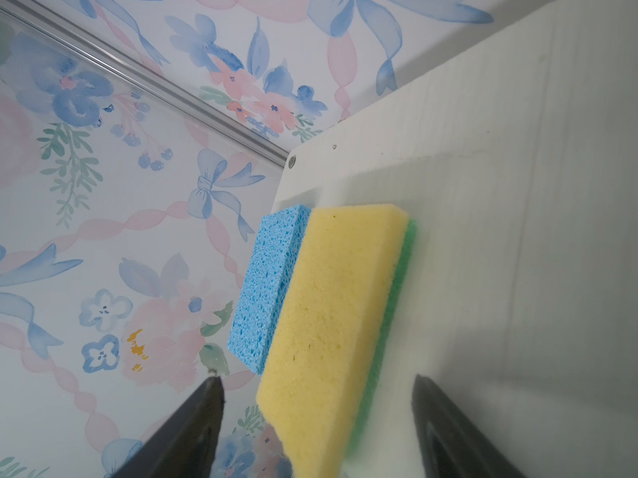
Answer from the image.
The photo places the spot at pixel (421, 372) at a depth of one hundred five millimetres.
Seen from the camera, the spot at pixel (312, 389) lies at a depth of one hundred twenty-seven millimetres.
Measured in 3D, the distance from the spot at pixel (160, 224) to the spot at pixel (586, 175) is six hundred three millimetres.
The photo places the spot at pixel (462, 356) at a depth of ninety-four millimetres.
